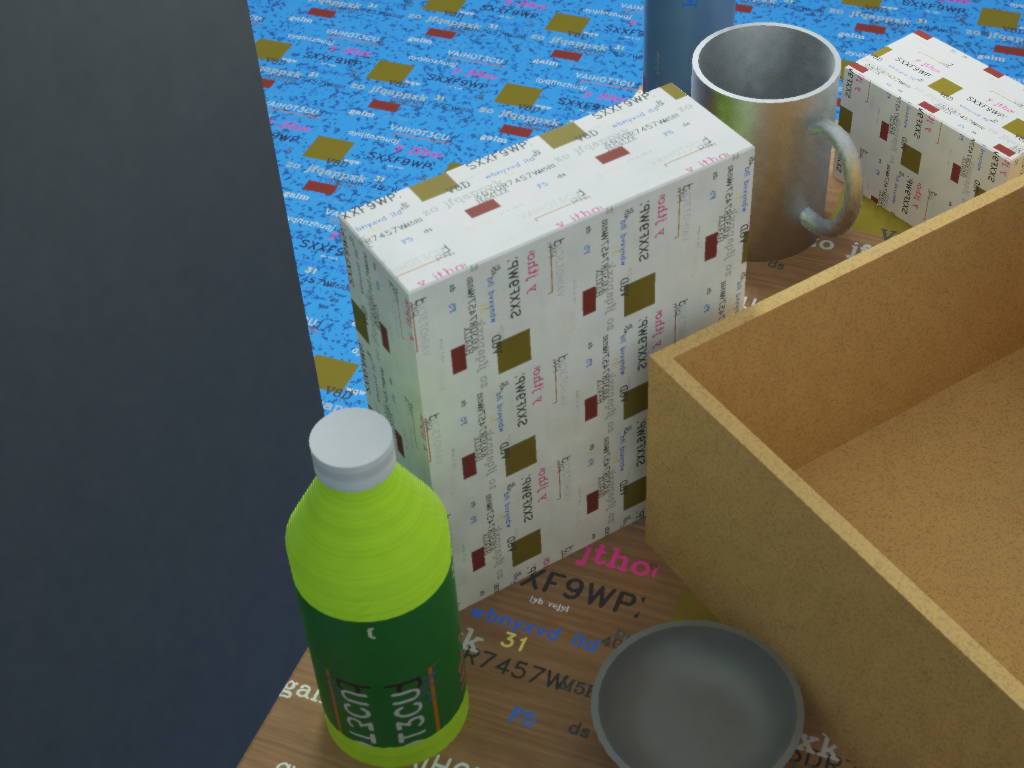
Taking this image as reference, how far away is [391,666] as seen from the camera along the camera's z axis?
601 millimetres

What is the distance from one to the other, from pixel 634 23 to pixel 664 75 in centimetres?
174.7

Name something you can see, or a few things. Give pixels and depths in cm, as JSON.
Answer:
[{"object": "mug", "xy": [781, 129], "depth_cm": 81.3}]

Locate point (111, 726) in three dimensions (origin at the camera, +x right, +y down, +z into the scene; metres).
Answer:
(-0.299, 0.256, 1.156)

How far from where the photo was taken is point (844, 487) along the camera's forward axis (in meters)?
0.746

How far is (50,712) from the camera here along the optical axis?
3.515 feet

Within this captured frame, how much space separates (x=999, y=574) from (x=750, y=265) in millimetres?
244

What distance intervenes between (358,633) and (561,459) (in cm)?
13.8

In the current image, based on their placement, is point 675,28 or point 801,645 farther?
point 675,28

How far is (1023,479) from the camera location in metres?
0.745

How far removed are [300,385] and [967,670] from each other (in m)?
0.869

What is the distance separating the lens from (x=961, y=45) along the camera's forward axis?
2505 mm

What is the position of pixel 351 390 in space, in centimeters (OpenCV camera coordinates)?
(-20.7, 0.8, 199.4)

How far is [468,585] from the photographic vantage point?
69.9cm

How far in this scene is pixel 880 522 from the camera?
73.0cm

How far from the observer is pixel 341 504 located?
1.840 feet

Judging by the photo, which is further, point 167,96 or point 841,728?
point 167,96

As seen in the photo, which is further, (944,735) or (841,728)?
(841,728)
